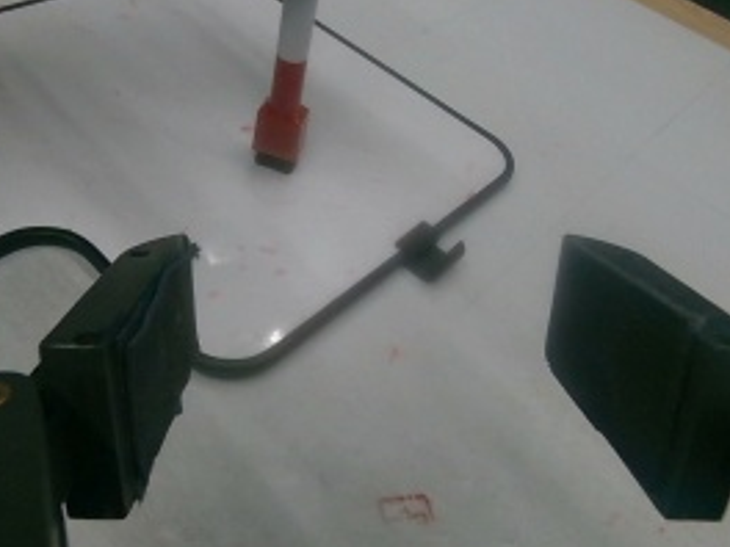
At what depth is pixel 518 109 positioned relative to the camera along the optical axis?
0.920ft

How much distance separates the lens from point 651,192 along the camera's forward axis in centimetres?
26.1

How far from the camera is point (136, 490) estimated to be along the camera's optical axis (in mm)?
76

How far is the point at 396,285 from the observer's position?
0.200 metres

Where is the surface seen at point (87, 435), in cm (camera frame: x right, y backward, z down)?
(-3.3, -7.0, 1.9)

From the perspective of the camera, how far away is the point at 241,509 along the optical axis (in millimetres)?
146

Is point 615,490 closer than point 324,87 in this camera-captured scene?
Yes

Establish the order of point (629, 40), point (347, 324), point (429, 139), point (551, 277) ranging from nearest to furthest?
1. point (347, 324)
2. point (551, 277)
3. point (429, 139)
4. point (629, 40)

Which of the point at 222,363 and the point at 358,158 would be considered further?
the point at 358,158

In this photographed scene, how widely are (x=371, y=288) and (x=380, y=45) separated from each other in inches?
5.92

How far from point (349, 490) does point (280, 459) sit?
1.9 cm

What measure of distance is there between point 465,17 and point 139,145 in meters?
0.202

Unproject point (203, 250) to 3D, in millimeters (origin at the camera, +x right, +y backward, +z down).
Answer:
(-51, -188, -7)

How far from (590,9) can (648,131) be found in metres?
0.115

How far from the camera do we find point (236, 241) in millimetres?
192

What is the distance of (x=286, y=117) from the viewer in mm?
202

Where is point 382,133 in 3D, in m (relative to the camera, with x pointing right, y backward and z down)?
(0.007, -0.242, -0.056)

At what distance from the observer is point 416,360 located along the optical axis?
0.601 feet

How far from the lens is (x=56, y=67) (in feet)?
0.750

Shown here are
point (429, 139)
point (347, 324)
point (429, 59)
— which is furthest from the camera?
point (429, 59)

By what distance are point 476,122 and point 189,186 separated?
132 millimetres

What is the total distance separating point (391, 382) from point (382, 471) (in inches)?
1.05

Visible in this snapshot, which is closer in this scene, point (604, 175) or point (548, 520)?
point (548, 520)
